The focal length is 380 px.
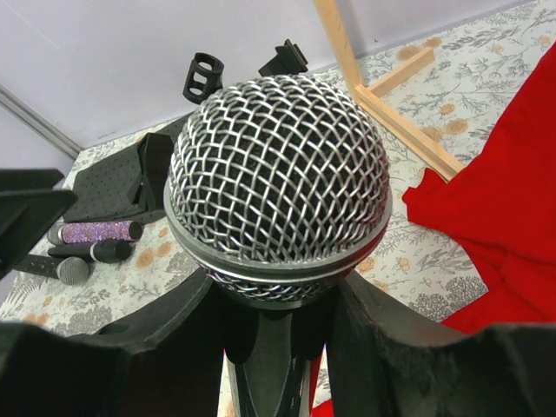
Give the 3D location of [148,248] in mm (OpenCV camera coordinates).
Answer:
(-231, 72, 665)

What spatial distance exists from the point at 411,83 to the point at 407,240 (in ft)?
0.936

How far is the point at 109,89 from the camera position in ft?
2.785

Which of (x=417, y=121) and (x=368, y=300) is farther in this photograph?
(x=417, y=121)

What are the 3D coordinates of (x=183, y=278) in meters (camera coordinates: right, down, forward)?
(-0.148, 0.110, 0.587)

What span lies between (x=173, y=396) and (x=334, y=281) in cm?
4.3

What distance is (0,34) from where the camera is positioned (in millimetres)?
756

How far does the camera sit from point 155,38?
2.415 feet

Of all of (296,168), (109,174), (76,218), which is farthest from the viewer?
(109,174)

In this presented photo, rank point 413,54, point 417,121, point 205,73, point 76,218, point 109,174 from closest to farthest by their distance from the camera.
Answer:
point 205,73 → point 417,121 → point 413,54 → point 76,218 → point 109,174

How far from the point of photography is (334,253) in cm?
8.2

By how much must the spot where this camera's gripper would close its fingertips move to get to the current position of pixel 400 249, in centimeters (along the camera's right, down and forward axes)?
(15.0, 3.0, 30.9)

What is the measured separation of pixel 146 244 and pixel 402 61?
55.1 centimetres

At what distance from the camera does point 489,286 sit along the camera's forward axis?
15.35 inches

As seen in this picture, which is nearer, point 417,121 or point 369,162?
point 369,162

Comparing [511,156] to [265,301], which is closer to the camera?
[265,301]

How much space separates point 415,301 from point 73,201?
0.357 metres

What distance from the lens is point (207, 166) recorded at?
0.255 ft

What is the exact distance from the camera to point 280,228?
76 mm

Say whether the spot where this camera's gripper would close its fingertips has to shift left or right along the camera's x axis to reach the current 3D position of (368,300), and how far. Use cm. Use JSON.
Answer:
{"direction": "right", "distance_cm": 2.4}

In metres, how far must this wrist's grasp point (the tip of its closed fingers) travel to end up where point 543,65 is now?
0.305

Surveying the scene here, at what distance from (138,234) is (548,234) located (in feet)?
1.996

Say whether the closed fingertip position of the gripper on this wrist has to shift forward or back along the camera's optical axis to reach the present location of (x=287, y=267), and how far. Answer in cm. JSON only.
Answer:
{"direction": "back", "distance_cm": 7.0}

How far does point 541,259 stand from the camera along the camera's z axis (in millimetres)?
325

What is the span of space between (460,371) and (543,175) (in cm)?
35.5

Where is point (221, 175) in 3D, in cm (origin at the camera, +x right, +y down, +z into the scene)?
(-1.2, -0.7, 7.6)

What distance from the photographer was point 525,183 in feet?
1.111
